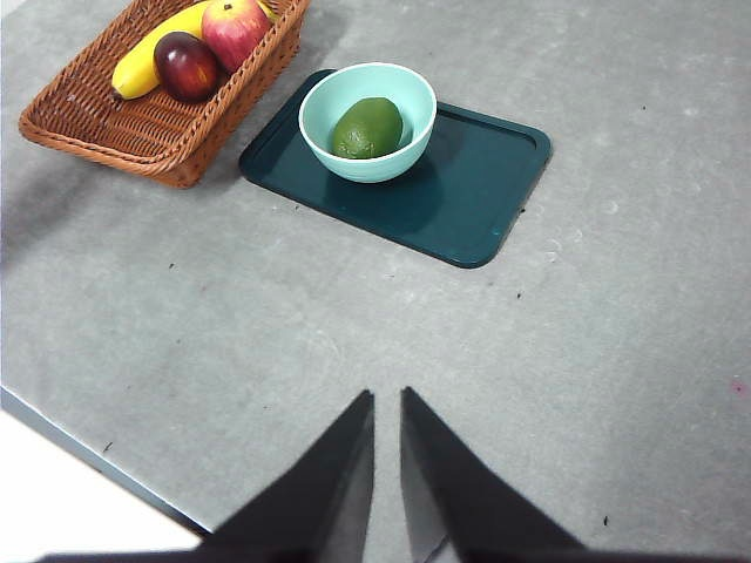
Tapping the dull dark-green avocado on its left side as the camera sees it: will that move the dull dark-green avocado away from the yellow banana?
yes
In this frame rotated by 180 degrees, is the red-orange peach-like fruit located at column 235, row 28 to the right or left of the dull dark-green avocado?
right
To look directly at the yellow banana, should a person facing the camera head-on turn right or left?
right
